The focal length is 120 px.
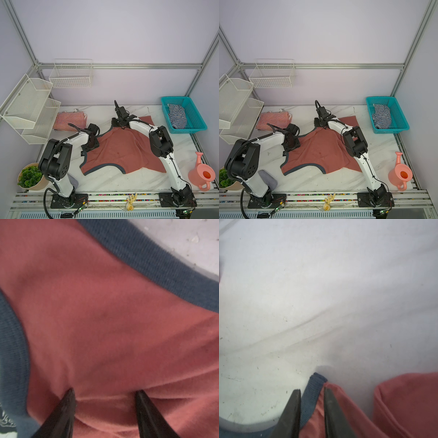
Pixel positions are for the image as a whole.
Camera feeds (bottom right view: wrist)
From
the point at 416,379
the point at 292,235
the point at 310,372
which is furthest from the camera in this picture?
the point at 292,235

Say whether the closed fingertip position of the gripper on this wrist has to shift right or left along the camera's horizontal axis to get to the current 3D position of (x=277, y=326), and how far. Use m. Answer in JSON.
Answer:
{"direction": "left", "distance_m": 0.052}

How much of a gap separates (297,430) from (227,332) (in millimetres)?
175

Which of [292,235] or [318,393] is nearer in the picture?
[318,393]

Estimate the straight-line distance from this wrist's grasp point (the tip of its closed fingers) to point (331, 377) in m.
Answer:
0.039

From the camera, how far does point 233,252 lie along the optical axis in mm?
196

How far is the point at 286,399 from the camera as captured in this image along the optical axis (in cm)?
13.7

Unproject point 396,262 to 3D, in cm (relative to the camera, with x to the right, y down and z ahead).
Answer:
(6.6, -6.2, 13.2)

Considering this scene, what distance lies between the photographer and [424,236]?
13.0cm

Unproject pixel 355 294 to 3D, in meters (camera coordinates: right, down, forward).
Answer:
(0.028, -0.035, 0.136)

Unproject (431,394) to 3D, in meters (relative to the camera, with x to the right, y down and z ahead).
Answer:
(0.080, 0.048, 0.110)

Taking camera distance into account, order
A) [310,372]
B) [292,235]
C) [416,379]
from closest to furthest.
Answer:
[416,379] → [310,372] → [292,235]

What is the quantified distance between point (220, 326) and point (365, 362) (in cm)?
21.9

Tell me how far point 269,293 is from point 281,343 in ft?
0.230

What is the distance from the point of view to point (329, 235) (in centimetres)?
15.4

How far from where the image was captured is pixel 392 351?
122 mm

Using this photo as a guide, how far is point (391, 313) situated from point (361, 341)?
0.120 feet

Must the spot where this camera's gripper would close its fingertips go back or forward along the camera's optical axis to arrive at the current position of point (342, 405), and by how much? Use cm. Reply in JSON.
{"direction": "forward", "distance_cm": 2.5}

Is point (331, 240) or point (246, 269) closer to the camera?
point (331, 240)

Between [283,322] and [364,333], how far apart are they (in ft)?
0.318

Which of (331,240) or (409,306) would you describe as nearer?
(409,306)

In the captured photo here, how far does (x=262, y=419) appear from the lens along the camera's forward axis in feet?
0.457

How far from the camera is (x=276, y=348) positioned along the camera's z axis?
149 mm

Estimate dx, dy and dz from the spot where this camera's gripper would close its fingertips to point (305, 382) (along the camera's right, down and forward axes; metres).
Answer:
(-0.012, 0.007, 0.041)

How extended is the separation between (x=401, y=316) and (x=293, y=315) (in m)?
0.114

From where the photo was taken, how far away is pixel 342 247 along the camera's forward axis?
148 mm

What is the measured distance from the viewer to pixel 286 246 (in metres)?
0.168
